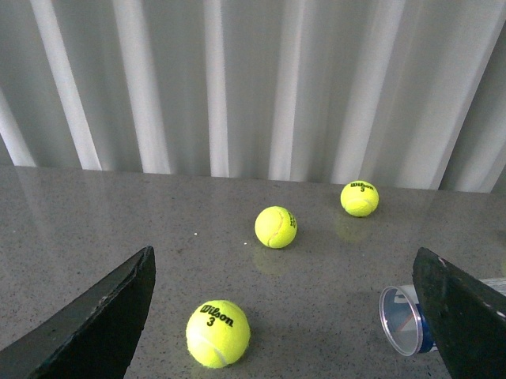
the tennis ball at 218,333 lateral position vs fingertips = Left: 42 millimetres.
the tennis ball at 218,333 camera range = 311 millimetres.
gripper-frame up/down to the tennis ball at 218,333 = Down: 206 millimetres.
